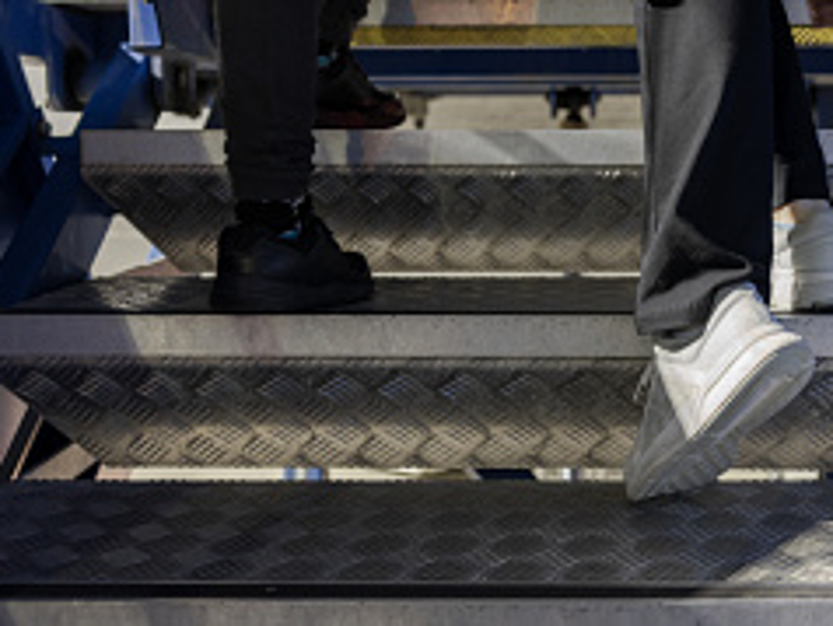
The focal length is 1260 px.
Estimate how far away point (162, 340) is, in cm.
137.9
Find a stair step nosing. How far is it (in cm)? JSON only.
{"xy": [589, 340], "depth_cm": 137.5}
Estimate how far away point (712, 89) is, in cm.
120.8
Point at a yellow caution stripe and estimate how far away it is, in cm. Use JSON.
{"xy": [628, 33], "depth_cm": 215.8}
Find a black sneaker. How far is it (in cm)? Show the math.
Location: (285, 271)
Edges: (218, 271), (369, 267)
Span in the image = √((369 − 218)² + (271 − 267)²) = 151 px
Real span ≈ 16.9 cm
Distance = focal length × real span / span in the image = 1260 × 16.9 / 151 = 141.0 cm
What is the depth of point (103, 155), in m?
1.642
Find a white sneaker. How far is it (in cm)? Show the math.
Location: (715, 396)
Edges: (631, 498), (775, 319)
Span in the image = √((775 − 631)² + (498 − 319)²) = 230 px
Real span ≈ 21.9 cm
Distance = focal length × real span / span in the image = 1260 × 21.9 / 230 = 120.0 cm
